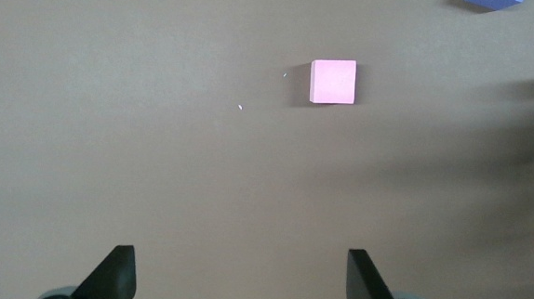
Q: How far is the pink block at column 332, row 76 from me, looking through this camera? Tell me briefly.
A: Approximately 52.7 cm.
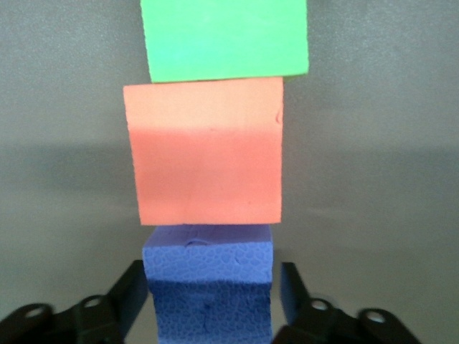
Q: How far is the orange block at column 206, row 137 from me, looking through this camera? Tell me briefly.
A: Approximately 10.3 cm.
